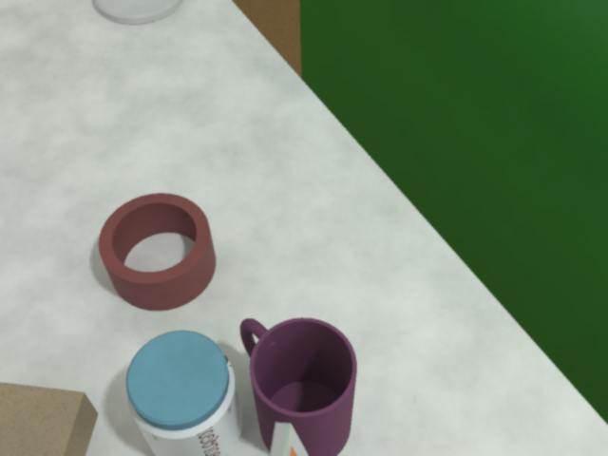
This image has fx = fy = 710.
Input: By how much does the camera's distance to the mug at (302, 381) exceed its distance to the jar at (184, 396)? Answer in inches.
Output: Approximately 4.2 inches.
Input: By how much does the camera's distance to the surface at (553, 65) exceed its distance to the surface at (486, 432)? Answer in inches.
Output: Approximately 7.9 inches.
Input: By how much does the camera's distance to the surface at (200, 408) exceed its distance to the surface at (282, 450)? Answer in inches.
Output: Approximately 5.6 inches.
